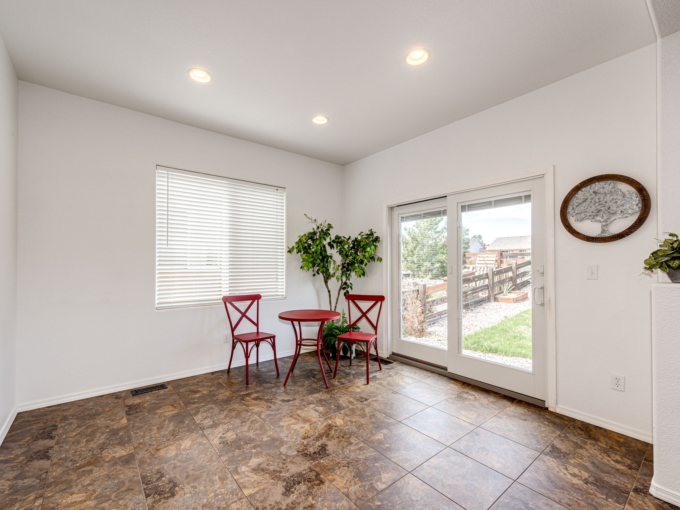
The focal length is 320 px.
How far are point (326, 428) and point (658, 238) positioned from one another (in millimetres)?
2601

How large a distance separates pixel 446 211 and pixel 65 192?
12.3 feet

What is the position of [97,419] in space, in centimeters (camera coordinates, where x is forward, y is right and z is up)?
(245, -191, -130)

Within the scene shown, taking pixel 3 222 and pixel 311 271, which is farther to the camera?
pixel 311 271

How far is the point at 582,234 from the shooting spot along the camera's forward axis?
254cm

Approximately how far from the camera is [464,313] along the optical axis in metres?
3.38

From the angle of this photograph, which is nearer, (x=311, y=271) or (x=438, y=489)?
(x=438, y=489)

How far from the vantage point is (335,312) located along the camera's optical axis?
3.62 meters

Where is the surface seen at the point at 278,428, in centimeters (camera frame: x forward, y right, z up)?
(237, -47, -130)

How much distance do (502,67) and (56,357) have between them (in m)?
4.43

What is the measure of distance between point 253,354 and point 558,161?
3714 mm

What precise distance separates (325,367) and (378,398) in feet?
3.27

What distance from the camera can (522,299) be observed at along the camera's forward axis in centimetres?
294

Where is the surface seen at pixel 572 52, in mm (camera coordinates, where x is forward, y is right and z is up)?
(2340, 1667, 1457)

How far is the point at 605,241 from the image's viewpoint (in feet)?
7.95

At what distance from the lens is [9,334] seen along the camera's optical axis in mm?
2372

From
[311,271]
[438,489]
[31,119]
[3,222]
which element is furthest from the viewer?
[311,271]

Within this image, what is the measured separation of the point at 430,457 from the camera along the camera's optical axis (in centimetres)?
203

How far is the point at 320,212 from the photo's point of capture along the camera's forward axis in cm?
463

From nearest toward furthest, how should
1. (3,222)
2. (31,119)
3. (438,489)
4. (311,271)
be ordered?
(438,489), (3,222), (31,119), (311,271)

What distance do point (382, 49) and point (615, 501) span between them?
3.03 metres

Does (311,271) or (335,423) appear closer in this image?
(335,423)

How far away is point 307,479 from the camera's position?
180 centimetres
